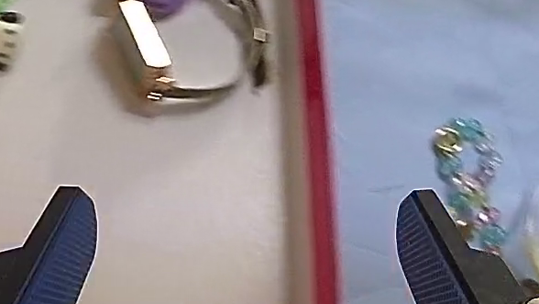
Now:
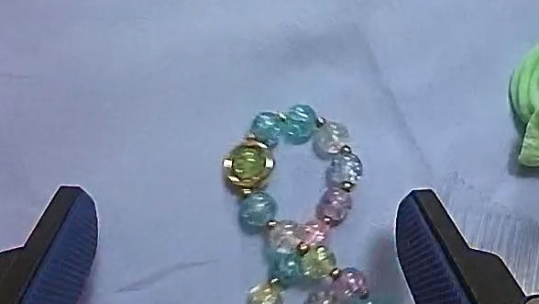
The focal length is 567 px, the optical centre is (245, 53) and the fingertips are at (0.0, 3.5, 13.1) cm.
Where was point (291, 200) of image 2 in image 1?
[466, 166]
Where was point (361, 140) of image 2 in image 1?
[499, 149]
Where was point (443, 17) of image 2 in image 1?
out of view
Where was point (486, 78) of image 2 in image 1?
out of view
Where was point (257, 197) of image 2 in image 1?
[452, 158]
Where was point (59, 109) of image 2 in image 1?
[349, 81]
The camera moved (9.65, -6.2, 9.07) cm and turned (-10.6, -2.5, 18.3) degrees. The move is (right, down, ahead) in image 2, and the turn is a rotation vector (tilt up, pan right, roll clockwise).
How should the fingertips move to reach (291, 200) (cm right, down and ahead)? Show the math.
Match in image 1: (466, 166)
Lens distortion: large, but it has little effect on this depth
With the camera's turn undone = (466, 166) rotated by (10.6, 2.5, -18.3) degrees = (501, -17)
Shift in y = -17 - 200 = -217 px
Pixels from centre = -17 - 53 = -70 px
Depth = (focal length * move down - pixels from centre * move ahead) / shift = (567 * (-6.2) - (-70) * 9.07) / (-217) = (-3515.4 - (-634.9)) / (-217) = -2880.5 / (-217) = 13.3 cm
Right of the camera = (x - centre x) * depth / focal length = (291 - 245) * 13.3 / 567 = 1.1 cm
Down from the camera = (y - centre y) * depth / focal length = (200 - 53) * 13.3 / 567 = 3.4 cm
From the fingertips = (right, down, depth) - fingertips = (1.1, 3.4, 13.3) - (0.0, 3.5, 13.1) = (1.1, -0.1, 0.2) cm
Between the fingers? yes
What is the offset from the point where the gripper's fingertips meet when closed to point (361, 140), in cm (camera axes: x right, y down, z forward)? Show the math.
Match in image 1: (499, 149)
Lens distortion: large, but it has little effect on this depth
With the camera's turn undone = (499, 149) rotated by (10.6, 2.5, -18.3) degrees = (530, -44)
Shift in y = -44 - 140 = -184 px
Pixels from centre = -44 - 53 = -97 px
Depth = (focal length * move down - pixels from centre * move ahead) / shift = (567 * (-6.2) - (-97) * 9.07) / (-184) = (-3515.4 - (-879.79)) / (-184) = -2635.61 / (-184) = 14.3 cm
Right of the camera = (x - centre x) * depth / focal length = (361 - 245) * 14.3 / 567 = 2.9 cm
Down from the camera = (y - centre y) * depth / focal length = (140 - 53) * 14.3 / 567 = 2.2 cm
From the fingertips = (right, down, depth) - fingertips = (2.9, 2.2, 14.3) - (0.0, 3.5, 13.1) = (2.9, -1.3, 1.2) cm
Between the fingers? maybe
